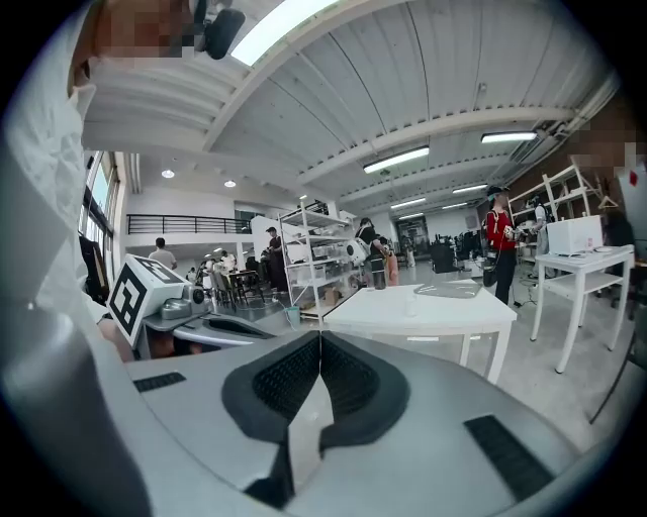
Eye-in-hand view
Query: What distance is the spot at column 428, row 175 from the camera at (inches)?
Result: I'd estimate 131.7 in.
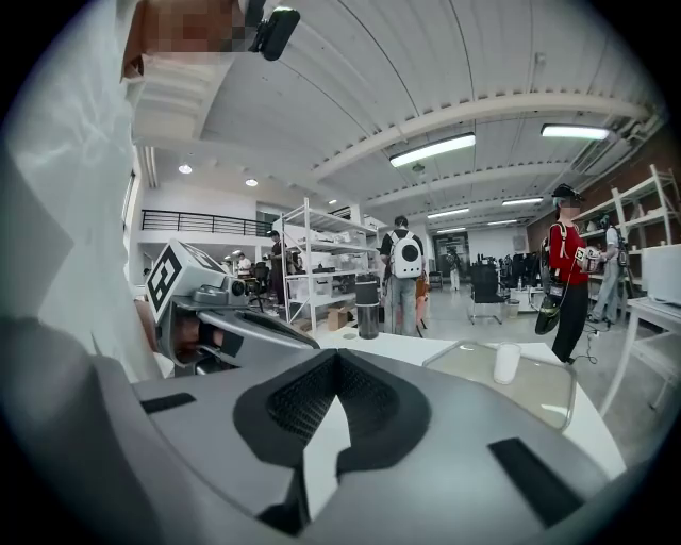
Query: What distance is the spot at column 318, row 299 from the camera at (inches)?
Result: I'd estimate 85.0 in.
